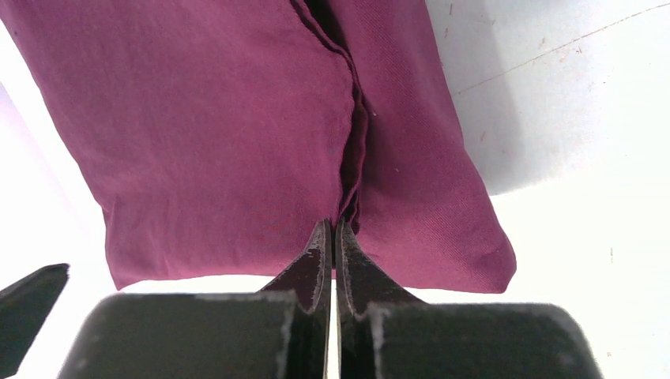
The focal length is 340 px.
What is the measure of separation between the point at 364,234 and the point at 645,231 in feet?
0.444

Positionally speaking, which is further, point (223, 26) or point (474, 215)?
point (223, 26)

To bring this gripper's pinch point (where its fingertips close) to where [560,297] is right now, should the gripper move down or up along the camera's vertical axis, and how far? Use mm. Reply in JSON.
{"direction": "down", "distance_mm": 46}

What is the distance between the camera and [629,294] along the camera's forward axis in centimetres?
17.7

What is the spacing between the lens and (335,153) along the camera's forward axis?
0.158 metres

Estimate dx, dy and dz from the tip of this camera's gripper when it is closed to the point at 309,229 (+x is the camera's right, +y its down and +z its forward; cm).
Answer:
(-1.4, 0.5, 4.2)

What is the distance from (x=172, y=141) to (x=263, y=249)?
114 mm

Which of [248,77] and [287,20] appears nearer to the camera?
[287,20]

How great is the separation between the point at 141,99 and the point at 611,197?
0.997 ft

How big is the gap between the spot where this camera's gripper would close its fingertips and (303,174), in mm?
52

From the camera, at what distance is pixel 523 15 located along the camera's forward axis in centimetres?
15.5

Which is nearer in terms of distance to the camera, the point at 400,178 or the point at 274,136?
the point at 400,178

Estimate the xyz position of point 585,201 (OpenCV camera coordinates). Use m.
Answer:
(0.126, 0.006, 0.171)

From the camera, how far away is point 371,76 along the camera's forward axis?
134mm

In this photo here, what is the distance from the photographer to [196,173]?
25.1cm

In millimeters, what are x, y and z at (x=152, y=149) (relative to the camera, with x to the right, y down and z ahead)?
(-147, -32, 269)

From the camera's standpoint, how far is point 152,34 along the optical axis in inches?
8.88

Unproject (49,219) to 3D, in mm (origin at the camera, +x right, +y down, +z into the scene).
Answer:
(-569, 60, 664)

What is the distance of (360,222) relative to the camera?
0.523 feet

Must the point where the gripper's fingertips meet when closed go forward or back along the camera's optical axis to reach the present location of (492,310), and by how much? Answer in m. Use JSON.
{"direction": "back", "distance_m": 0.117}

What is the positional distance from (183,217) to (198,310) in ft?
0.822

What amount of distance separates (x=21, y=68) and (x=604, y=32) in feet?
2.403

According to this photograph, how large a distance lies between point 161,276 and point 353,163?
8.21 inches

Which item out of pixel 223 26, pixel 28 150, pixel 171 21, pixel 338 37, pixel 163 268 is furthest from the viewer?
pixel 28 150

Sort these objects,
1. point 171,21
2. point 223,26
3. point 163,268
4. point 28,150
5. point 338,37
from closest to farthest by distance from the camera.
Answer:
point 338,37 → point 223,26 → point 171,21 → point 163,268 → point 28,150

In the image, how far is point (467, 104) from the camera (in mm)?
184

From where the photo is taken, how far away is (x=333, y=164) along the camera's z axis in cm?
16.0
